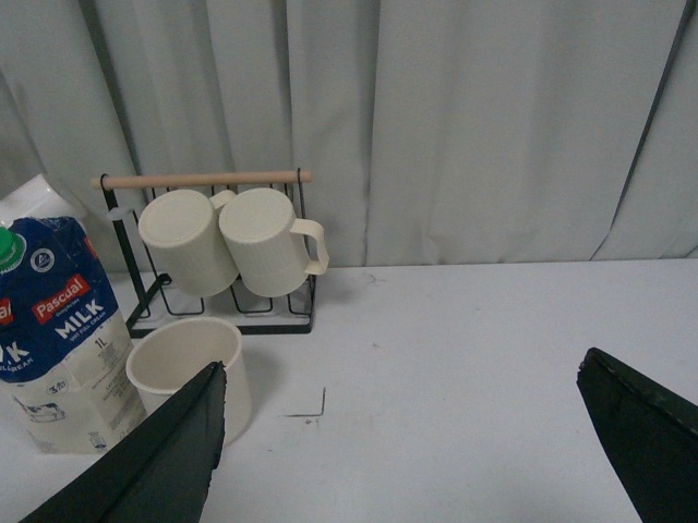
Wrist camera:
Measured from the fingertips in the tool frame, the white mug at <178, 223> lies 0.177 m to the left, 0.107 m down and 0.313 m forward.
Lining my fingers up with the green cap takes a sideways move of 0.224 m to the left.
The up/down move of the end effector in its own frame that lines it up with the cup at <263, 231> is 0.112 m down.
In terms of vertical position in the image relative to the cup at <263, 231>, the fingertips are further down.
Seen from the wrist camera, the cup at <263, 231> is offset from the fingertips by 0.092 m to the left.
